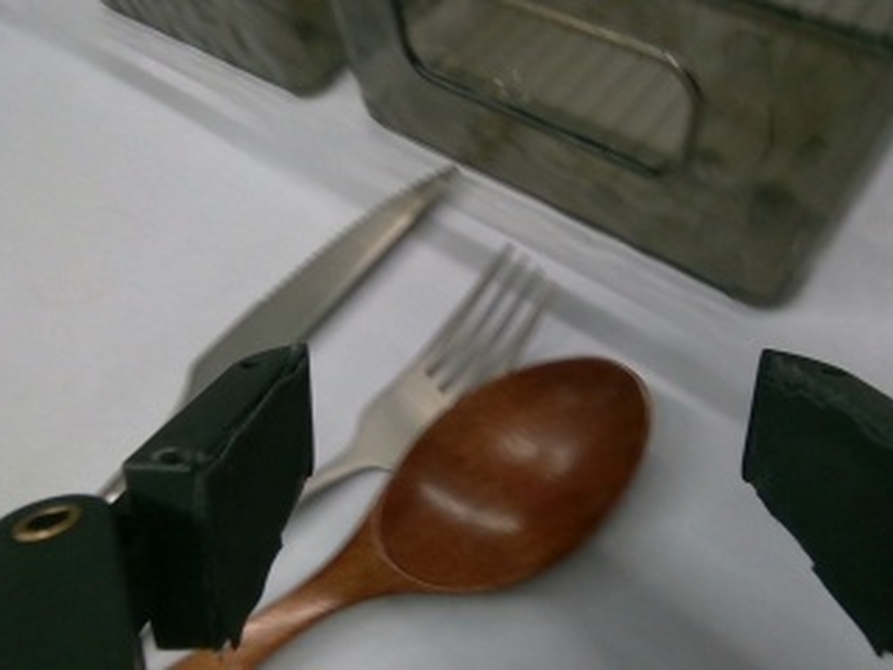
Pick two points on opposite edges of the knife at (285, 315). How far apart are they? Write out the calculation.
Physical size ~ 10.5 cm
Endpoints: (184, 403), (457, 169)
Apparent size = sqrt((457 - 184)**2 + (403 - 169)**2) = 360 px
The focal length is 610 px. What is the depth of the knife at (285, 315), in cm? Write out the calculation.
Distance from the camera = focal length * physical size / apparent size = 610 * 10.5 / 360 = 17.8 cm
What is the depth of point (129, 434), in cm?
16.5
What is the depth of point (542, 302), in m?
0.166
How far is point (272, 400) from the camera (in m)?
0.080
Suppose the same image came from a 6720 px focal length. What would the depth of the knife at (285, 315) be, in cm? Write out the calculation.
Distance from the camera = focal length * physical size / apparent size = 6720 * 10.5 / 360 = 196.0 cm
